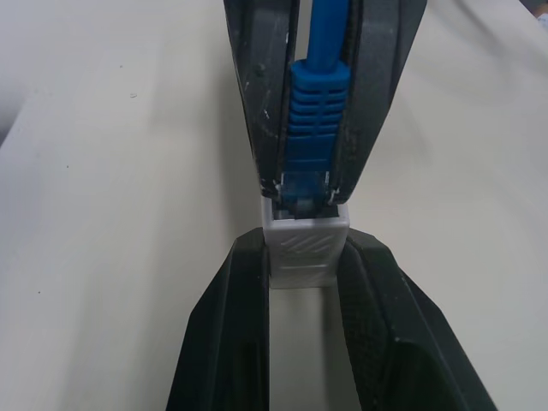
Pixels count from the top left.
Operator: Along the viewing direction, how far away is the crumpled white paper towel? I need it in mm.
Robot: There isn't a crumpled white paper towel in this view.
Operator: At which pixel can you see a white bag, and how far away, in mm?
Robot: I don't see any white bag in this image.
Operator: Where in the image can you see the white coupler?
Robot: 306,244
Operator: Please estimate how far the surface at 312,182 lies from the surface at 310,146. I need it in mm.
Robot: 9 millimetres.
